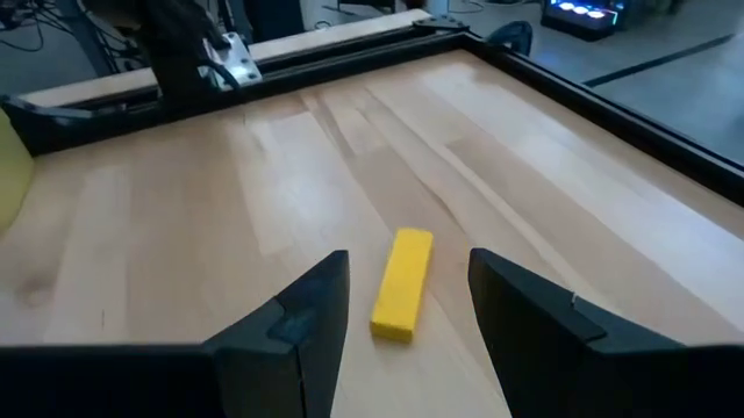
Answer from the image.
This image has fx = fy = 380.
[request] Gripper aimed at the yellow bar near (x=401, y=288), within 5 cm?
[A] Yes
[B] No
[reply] B
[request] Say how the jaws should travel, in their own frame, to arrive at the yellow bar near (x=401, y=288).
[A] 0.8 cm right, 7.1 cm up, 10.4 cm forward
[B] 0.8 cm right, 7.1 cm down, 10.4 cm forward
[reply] B
